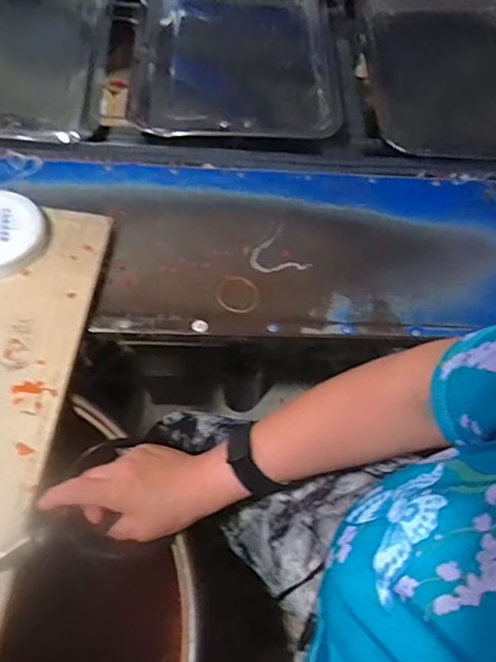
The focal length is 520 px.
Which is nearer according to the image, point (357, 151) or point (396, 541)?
point (396, 541)

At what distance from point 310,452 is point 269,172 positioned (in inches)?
16.67

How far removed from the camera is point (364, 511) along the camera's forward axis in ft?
1.023

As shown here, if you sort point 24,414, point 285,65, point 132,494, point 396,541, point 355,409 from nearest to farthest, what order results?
1. point 396,541
2. point 355,409
3. point 132,494
4. point 24,414
5. point 285,65

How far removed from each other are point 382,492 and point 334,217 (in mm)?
424

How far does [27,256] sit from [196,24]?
46.4 cm

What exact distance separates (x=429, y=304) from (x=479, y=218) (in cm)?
16.5

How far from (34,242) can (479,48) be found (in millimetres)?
812

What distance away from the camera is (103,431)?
0.506m

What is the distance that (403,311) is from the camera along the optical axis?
1.953 ft

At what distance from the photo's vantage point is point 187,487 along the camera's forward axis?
424mm

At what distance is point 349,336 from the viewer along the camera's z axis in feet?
1.871

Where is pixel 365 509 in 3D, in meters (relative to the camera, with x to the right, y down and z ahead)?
(0.073, 0.110, 0.314)

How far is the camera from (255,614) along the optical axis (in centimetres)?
80.2

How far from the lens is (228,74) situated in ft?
2.422

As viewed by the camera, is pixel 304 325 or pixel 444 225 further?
pixel 444 225

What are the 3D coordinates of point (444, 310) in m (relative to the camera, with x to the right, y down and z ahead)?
(0.225, -0.023, 0.597)

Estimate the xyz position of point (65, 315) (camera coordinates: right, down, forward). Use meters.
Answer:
(-0.188, -0.015, 0.536)

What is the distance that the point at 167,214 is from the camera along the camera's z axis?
0.655 metres

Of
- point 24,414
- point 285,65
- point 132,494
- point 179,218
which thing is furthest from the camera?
point 285,65

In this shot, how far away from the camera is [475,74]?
932 mm

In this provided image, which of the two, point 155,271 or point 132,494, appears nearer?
point 132,494

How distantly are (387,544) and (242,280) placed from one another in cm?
37.8
